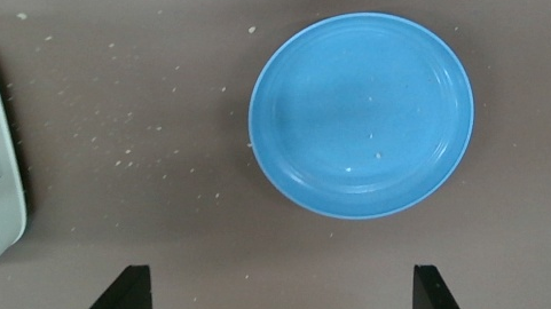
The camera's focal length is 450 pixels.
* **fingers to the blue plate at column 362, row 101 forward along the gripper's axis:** 25 centimetres.
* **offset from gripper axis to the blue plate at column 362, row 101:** 6 centimetres to the right, 5 centimetres up.
